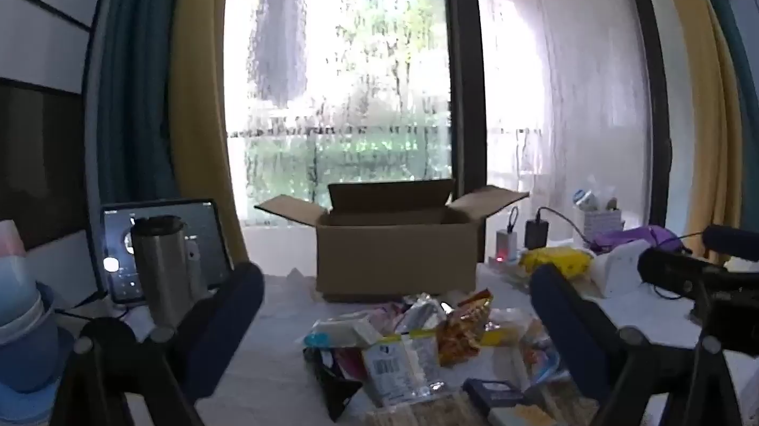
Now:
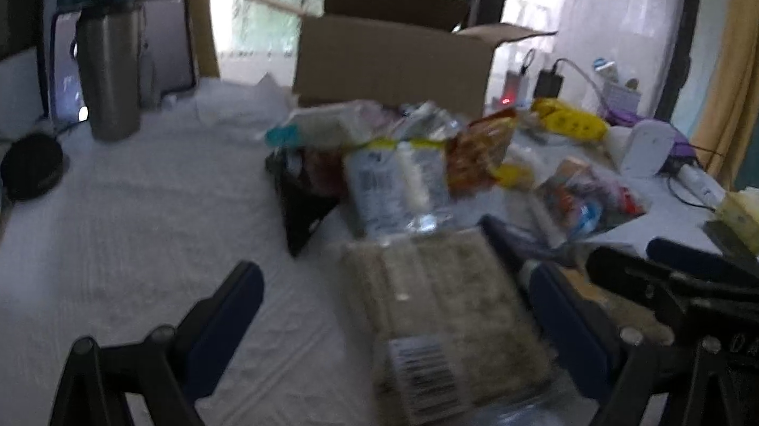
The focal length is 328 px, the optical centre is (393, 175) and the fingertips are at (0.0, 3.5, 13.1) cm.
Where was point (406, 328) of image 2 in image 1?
out of view
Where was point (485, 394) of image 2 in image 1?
out of view
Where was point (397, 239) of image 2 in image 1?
[401, 406]
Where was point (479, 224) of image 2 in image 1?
[462, 387]
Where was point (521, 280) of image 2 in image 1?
[489, 420]
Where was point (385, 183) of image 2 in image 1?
[393, 367]
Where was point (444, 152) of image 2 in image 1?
[435, 337]
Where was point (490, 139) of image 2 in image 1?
[471, 319]
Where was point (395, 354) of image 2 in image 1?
out of view
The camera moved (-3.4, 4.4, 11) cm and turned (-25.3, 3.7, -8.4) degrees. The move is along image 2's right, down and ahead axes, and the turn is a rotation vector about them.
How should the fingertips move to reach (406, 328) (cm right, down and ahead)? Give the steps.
Same point in image 1: out of view, so can't triangulate
Depth ≈ 13.4 cm
Right of the camera ≈ 0.6 cm
Down from the camera ≈ 6.7 cm
From the fingertips = (right, down, depth) - fingertips = (0.6, 6.7, 13.4) - (0.0, 3.5, 13.1) = (0.6, 3.2, 0.3) cm
Between the fingers? no
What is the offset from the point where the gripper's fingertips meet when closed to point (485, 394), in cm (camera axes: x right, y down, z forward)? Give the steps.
Same point in image 1: out of view, so can't triangulate
Depth ≈ 11.1 cm
Right of the camera ≈ 3.9 cm
Down from the camera ≈ 9.2 cm
From the fingertips = (right, down, depth) - fingertips = (3.9, 9.2, 11.1) - (0.0, 3.5, 13.1) = (3.9, 5.7, -2.0) cm
Between the fingers? no
